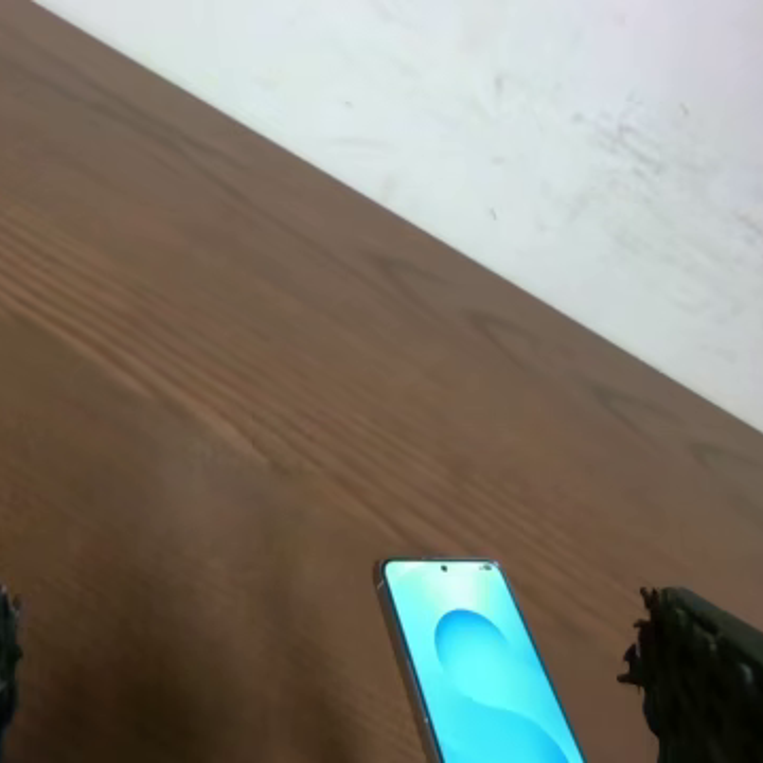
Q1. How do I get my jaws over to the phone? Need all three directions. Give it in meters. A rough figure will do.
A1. Approximately 0.06 metres right, 0.16 metres down and 0.13 metres forward.

